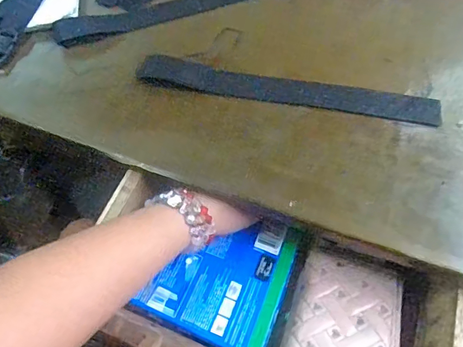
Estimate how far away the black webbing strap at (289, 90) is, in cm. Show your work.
Endpoints: (140, 67), (442, 116)
Real size ≈ 29.5 cm
Size in the image = sqrt((442 - 140)^2 + (116 - 67)^2) = 306 px
Focal length ≈ 430 px
Distance = focal length * real size / size in the image = 430 * 29.5 / 306 = 41.5 cm
